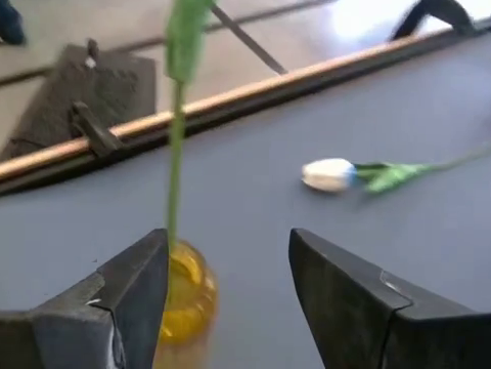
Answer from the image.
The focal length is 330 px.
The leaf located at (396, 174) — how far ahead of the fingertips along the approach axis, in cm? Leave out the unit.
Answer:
23.7
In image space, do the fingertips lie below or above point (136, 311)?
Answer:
above
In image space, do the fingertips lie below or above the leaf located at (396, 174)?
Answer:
below
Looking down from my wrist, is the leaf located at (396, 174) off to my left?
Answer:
no
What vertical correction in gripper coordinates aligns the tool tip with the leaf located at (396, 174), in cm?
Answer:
down: 5.1
